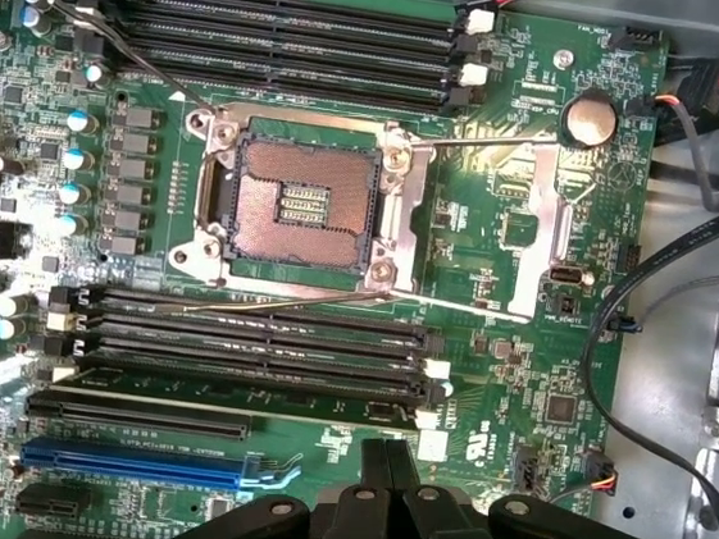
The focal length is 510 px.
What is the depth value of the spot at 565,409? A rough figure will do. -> ~9 inches.
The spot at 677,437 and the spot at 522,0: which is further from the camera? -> The spot at 677,437.
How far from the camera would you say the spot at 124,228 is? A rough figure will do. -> ~8 inches.
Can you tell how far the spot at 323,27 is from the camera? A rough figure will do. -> ~8 inches.
